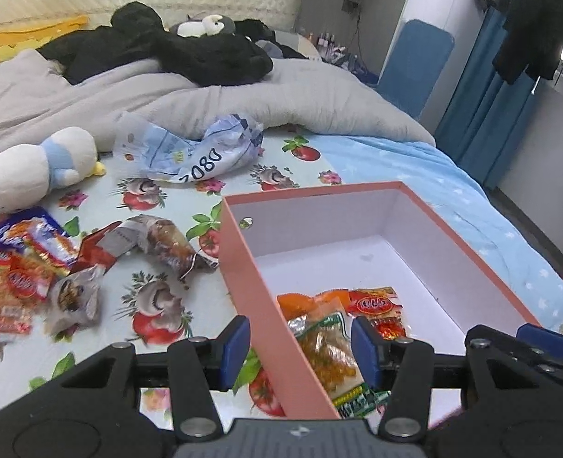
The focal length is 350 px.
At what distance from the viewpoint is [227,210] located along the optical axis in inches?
16.23

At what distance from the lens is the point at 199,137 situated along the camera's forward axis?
731mm

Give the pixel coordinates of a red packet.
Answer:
(376, 307)

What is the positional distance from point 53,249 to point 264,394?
331 mm

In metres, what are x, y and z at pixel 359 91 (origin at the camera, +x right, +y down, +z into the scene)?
(0.241, -0.438, 1.016)

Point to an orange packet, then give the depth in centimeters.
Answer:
(302, 302), 42.4 centimeters

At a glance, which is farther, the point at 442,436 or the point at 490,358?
the point at 490,358

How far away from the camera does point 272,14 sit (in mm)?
1753

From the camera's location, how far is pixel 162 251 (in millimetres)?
428

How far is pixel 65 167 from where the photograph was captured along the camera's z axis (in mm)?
497

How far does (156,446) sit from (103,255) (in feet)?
1.448

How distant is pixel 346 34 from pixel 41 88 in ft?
6.147

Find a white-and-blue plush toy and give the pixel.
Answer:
(34, 170)

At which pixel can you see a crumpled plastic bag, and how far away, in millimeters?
(194, 149), 606 millimeters

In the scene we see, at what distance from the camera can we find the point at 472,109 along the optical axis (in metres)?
2.068

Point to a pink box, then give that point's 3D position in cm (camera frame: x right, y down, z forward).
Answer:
(326,225), at (7.1, -0.5, 54.3)

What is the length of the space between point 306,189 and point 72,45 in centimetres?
99.1

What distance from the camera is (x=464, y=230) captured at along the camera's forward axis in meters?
0.694

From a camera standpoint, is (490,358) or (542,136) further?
(542,136)

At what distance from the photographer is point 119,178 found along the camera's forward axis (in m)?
0.594

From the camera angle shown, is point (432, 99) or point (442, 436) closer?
point (442, 436)

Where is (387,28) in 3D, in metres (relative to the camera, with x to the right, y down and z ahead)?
(0.598, -1.182, 1.714)

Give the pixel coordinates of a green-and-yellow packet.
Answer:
[333, 352]
